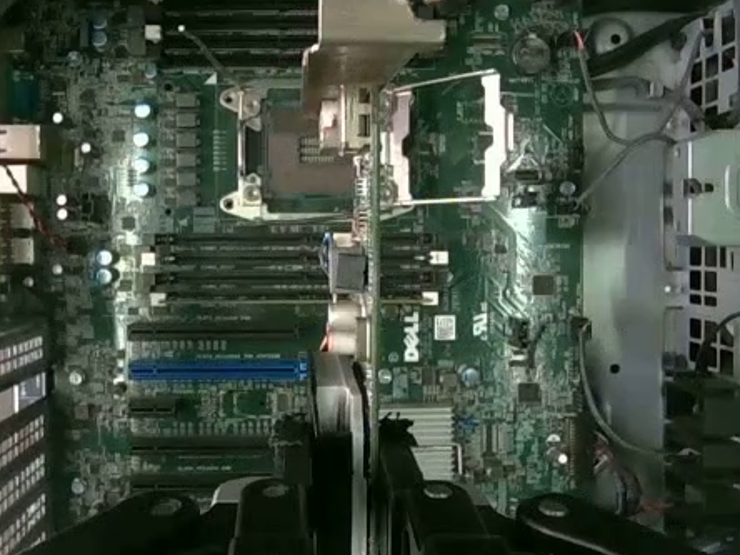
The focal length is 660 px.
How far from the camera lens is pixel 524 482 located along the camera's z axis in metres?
0.366

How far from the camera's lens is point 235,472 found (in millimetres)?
349

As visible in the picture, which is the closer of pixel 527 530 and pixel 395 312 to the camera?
pixel 527 530

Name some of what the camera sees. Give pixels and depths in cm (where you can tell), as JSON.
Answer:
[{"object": "gpu", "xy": [349, 347]}, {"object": "motherboard", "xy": [242, 179], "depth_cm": 34.0}]

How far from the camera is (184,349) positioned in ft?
1.125

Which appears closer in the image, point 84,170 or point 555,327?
point 84,170

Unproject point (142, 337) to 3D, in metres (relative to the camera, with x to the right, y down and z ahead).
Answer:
(-0.119, 0.031, 0.335)

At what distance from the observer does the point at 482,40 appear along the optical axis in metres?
0.353

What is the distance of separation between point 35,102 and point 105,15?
2.33 inches

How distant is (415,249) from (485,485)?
13.3 cm

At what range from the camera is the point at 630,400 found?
0.385 m

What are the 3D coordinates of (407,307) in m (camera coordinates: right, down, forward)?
(0.019, 0.016, 0.354)

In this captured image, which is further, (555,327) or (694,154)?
(555,327)

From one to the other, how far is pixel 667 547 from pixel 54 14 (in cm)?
35.9

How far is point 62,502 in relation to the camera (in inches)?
13.45

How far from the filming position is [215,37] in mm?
336

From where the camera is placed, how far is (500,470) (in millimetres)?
364
